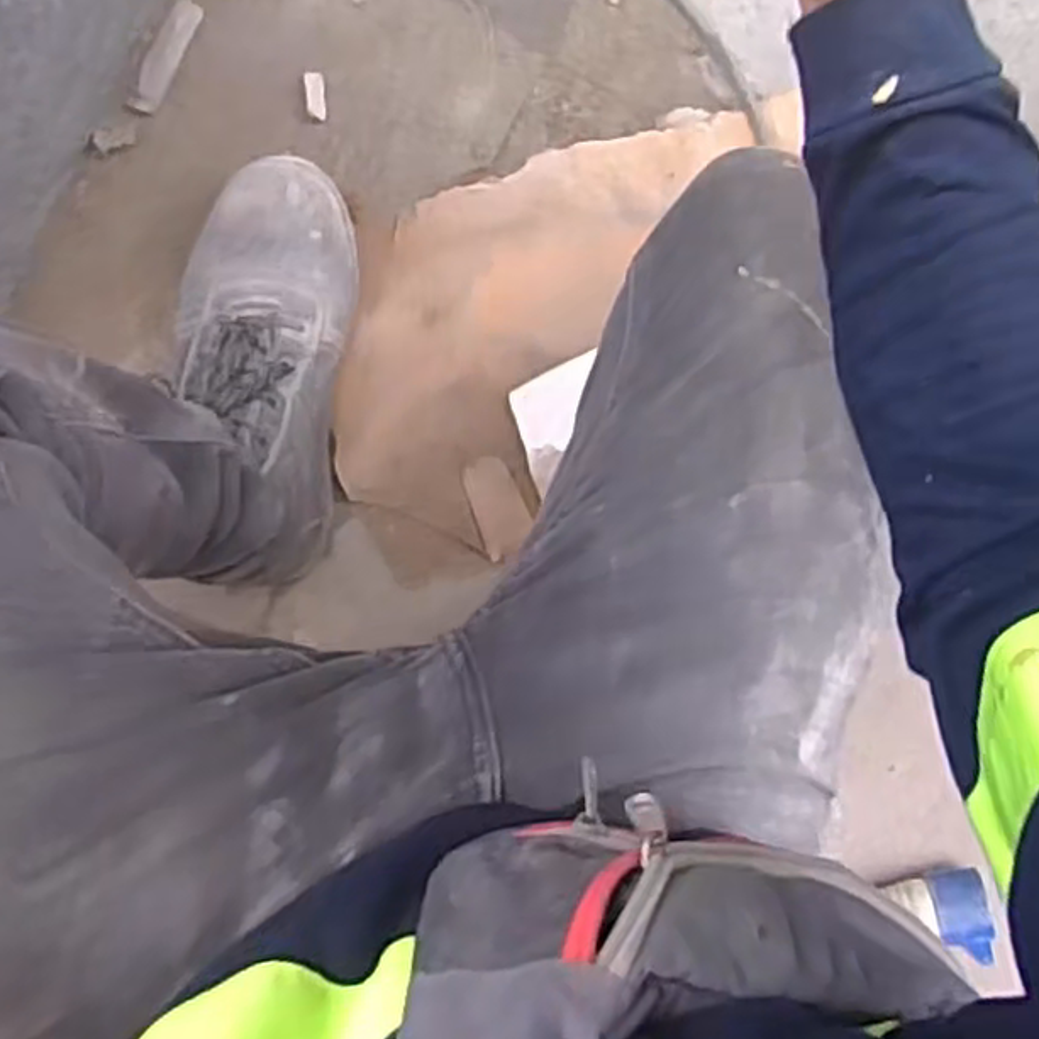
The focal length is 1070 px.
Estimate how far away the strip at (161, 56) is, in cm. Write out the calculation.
Edge pixels: (191, 0), (136, 113)
Physical size ≈ 8.8 cm
Apparent size = √((191 − 136)² + (113 − 0)²) = 126 px
Distance = focal length × physical size ÷ apparent size = 1070 × 8.8 ÷ 126 = 74.7 cm
